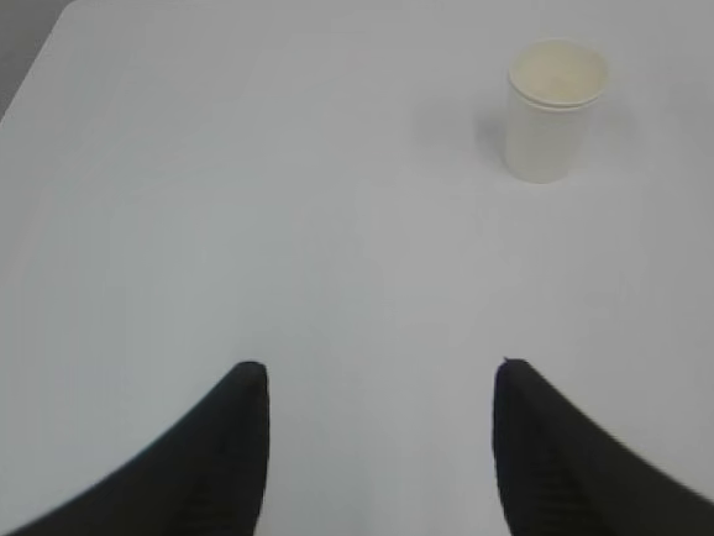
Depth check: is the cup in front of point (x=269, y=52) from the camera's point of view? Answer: Yes
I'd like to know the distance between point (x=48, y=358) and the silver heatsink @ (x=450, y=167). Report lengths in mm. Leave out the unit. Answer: No silver heatsink in this image
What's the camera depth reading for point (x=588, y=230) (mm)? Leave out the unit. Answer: 433
